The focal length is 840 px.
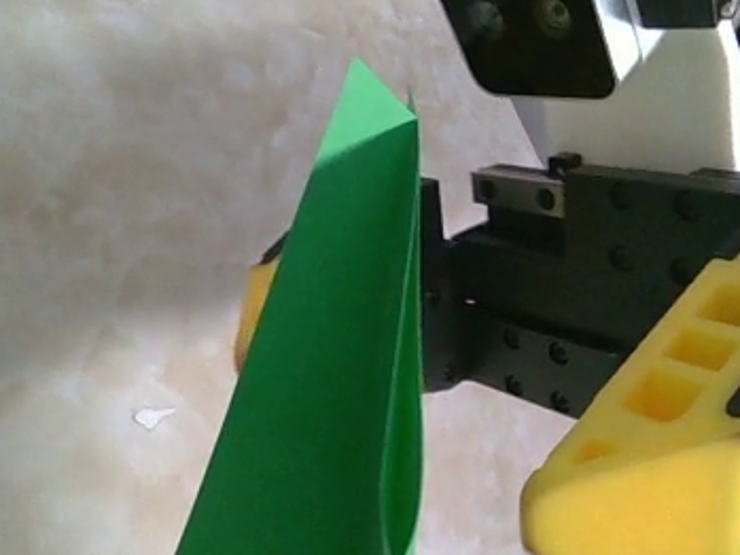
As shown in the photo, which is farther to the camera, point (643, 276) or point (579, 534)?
point (643, 276)

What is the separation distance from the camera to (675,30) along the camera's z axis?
17.9 centimetres

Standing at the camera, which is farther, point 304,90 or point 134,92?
point 304,90

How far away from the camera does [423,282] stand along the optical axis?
0.738 feet

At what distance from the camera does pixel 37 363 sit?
9.06 inches

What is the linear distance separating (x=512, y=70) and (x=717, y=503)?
0.339ft

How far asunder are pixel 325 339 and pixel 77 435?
0.143 metres

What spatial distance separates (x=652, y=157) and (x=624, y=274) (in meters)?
0.028

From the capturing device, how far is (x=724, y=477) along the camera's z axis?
124 millimetres

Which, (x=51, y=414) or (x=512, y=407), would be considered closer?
(x=51, y=414)

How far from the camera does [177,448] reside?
0.845 feet

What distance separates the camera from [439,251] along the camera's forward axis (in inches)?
9.04

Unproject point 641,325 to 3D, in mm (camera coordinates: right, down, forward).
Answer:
(65, 12, 199)

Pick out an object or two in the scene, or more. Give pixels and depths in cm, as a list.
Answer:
- paper plane [327,448]: 10.8 cm

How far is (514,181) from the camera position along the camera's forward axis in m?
0.224

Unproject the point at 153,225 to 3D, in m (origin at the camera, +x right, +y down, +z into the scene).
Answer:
(-0.073, -0.017, 0.286)

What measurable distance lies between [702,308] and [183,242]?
0.193 meters

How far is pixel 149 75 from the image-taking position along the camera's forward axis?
0.313 metres
